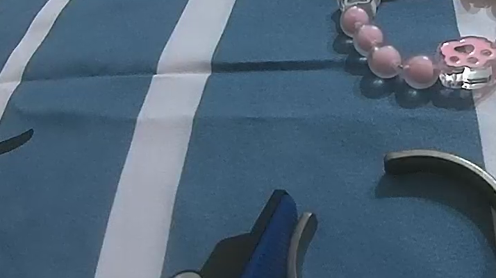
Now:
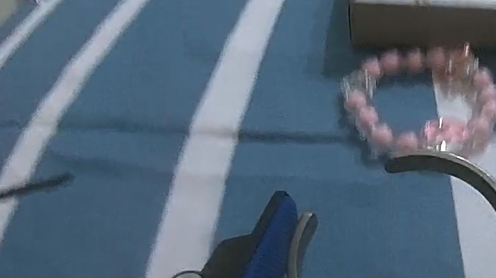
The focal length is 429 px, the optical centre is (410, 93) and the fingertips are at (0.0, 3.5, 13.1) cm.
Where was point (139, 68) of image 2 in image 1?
[111, 4]
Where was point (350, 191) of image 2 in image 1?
[350, 136]
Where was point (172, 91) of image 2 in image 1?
[143, 26]
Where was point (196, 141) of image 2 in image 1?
[165, 79]
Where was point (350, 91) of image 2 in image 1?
[348, 8]
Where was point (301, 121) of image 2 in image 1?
[289, 47]
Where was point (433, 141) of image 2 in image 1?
[453, 65]
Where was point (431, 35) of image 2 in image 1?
out of view
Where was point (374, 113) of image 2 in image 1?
[378, 31]
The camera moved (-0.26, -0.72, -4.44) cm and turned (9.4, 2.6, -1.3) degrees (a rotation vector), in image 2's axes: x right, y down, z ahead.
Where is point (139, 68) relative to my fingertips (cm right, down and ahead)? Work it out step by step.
Same point in image 1: (111, 4)
Lens distortion: too large to triangulate
Estimated depth ≈ 24.6 cm
Right of the camera ≈ -18.2 cm
Down from the camera ≈ -1.7 cm
Offset = (right, down, depth) - fingertips = (-18.2, -1.7, 24.6) - (0.0, 3.5, 13.1) = (-18.2, -5.2, 11.5) cm
Would the fingertips close on that exact spot? no
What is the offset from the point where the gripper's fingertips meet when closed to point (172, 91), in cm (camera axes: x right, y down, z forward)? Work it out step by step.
Same point in image 1: (143, 26)
Lens distortion: too large to triangulate
Estimated depth ≈ 23.0 cm
Right of the camera ≈ -14.3 cm
Down from the camera ≈ -0.1 cm
Offset = (right, down, depth) - fingertips = (-14.3, -0.1, 23.0) - (0.0, 3.5, 13.1) = (-14.3, -3.6, 9.9) cm
Would the fingertips close on that exact spot? no
